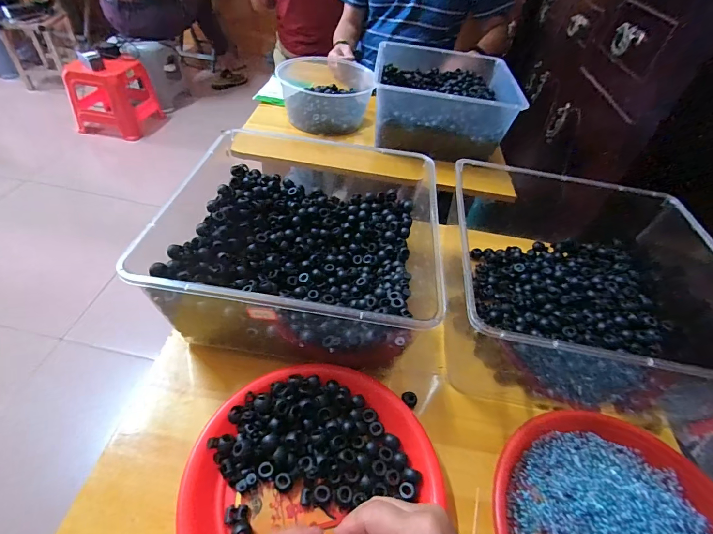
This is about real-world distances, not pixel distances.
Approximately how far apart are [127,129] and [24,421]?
1336mm

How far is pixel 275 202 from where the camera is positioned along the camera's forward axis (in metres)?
0.533

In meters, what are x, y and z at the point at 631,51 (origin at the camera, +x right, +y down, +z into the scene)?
(0.460, -0.360, 0.641)

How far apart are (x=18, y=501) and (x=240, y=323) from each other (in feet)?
2.677

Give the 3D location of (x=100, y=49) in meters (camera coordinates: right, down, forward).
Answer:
(-1.276, -1.085, 1.762)

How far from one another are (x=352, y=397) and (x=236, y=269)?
0.685 ft

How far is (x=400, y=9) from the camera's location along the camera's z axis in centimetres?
115.0

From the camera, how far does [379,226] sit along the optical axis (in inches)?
20.72

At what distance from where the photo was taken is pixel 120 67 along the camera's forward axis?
157.8 cm

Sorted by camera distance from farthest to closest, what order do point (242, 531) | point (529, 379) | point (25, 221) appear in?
point (25, 221) → point (529, 379) → point (242, 531)

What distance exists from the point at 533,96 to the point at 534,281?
0.875m

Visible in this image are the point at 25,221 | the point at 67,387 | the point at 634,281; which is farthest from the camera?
the point at 25,221

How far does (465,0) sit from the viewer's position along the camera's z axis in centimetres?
114.4

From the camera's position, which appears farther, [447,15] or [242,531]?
[447,15]

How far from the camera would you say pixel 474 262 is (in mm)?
584

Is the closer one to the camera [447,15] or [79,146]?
[447,15]

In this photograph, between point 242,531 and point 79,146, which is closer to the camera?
point 242,531

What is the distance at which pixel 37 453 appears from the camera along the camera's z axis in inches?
30.45

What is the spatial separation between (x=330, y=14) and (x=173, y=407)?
177.3 centimetres

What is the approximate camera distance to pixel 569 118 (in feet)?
2.638

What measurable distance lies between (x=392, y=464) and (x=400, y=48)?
932 mm

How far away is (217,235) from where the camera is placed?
45.0 centimetres

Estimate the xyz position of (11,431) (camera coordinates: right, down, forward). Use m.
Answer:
(-0.784, 0.374, 0.775)
